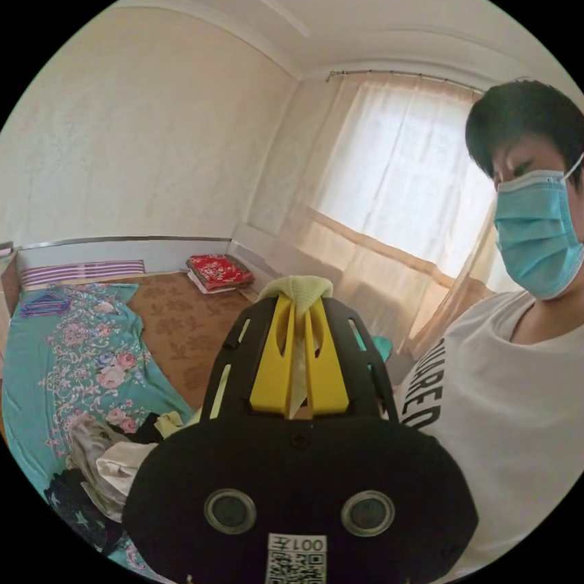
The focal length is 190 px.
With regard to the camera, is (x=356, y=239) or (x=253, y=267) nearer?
(x=356, y=239)

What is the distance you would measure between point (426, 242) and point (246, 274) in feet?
5.738

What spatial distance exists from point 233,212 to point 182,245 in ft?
2.369

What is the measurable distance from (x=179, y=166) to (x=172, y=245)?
81.5 cm

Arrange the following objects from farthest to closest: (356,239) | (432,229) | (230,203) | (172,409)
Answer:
1. (230,203)
2. (356,239)
3. (432,229)
4. (172,409)

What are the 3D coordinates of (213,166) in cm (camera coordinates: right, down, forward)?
(-83.2, -127.8, 165.0)

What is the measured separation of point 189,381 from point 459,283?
1.767 m

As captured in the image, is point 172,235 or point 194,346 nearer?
point 194,346

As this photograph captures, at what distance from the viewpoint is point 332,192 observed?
1.490m

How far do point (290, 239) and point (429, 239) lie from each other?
1243mm

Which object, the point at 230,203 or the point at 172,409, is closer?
the point at 172,409

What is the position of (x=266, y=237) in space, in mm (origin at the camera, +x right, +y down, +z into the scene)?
(-284, -592, 2050)

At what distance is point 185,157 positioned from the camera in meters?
1.399

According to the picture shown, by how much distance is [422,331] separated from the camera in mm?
1196

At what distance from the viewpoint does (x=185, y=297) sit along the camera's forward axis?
160.9cm

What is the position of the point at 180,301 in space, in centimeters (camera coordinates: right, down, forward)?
(-97.8, 8.0, 153.2)

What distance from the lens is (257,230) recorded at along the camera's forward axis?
2127 mm

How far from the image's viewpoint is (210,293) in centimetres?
179.4

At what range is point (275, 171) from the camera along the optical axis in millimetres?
1888

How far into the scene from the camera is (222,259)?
221.9 centimetres

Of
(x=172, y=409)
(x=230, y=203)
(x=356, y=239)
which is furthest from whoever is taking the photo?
(x=230, y=203)

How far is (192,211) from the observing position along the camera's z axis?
179.5 centimetres

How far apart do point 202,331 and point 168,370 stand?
0.427 m
